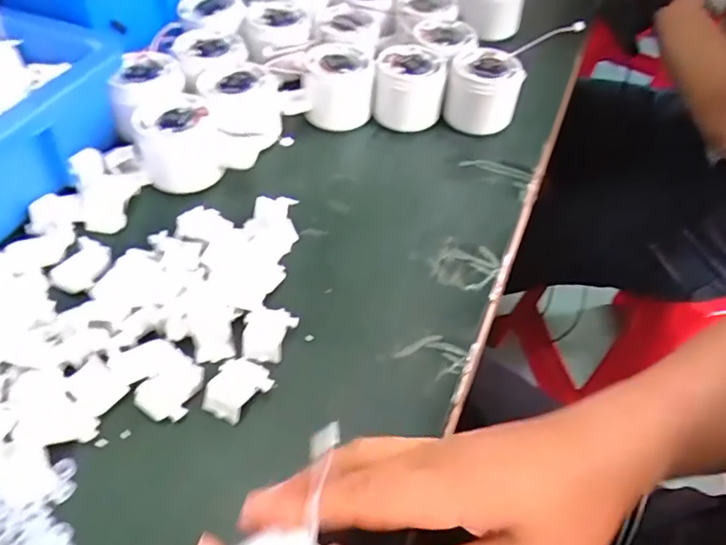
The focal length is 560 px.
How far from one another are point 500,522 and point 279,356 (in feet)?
0.519

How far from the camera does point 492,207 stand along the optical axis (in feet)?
1.502

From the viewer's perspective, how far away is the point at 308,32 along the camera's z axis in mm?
485

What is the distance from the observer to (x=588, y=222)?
919mm

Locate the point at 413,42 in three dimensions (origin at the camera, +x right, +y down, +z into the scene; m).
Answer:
(0.044, -0.200, 0.488)

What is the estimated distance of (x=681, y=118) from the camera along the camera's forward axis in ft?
3.160

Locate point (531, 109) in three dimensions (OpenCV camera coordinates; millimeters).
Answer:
(168, -162, 560)

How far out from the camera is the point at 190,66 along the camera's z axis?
1.439ft

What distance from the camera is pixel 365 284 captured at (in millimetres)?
370

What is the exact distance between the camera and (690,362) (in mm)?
317

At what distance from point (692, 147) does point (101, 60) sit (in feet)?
3.102

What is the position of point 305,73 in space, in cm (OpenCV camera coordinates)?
(-4.5, -15.8, 44.7)

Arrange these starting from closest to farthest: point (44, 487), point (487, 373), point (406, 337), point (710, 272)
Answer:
point (44, 487), point (406, 337), point (487, 373), point (710, 272)

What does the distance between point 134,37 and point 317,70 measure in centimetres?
15.7

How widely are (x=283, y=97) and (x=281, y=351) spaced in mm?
224

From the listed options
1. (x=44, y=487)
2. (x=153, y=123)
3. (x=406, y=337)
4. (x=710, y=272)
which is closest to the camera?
(x=44, y=487)

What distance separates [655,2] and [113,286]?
621 millimetres

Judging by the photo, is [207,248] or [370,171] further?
[370,171]

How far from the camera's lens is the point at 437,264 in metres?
0.381

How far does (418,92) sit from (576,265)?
0.579m

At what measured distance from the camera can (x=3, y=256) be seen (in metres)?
0.353

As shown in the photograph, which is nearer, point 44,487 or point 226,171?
point 44,487

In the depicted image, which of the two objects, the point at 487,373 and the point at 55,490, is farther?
the point at 487,373
